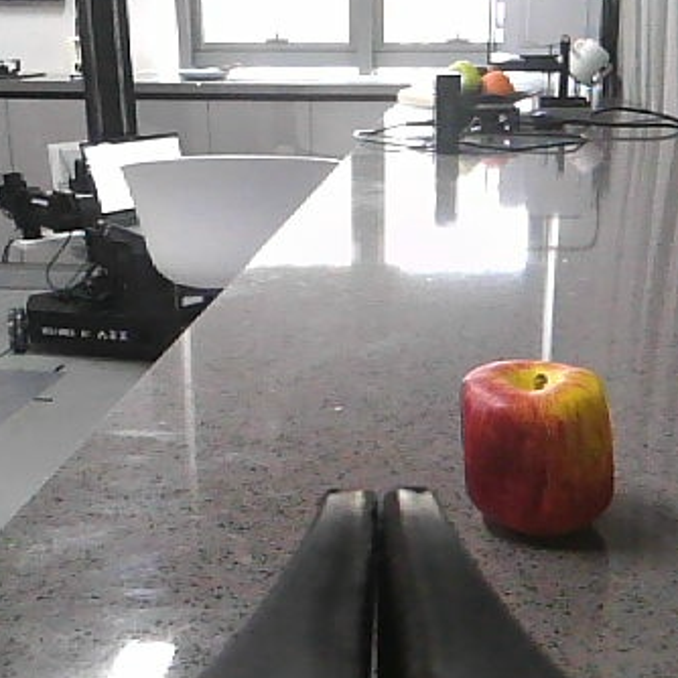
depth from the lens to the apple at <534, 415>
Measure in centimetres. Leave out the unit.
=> 39.2
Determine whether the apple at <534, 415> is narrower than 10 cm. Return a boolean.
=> true
